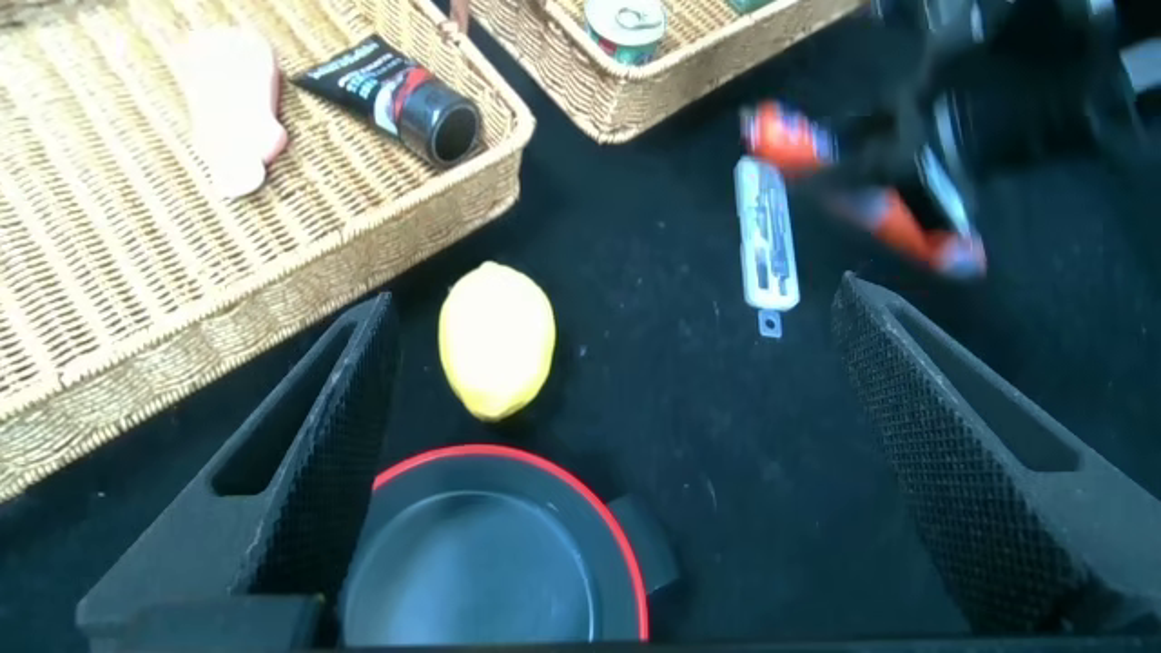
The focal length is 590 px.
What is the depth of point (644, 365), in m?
0.371
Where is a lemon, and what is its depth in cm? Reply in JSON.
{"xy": [497, 325], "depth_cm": 30.7}
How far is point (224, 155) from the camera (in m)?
0.346
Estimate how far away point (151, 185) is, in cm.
35.2
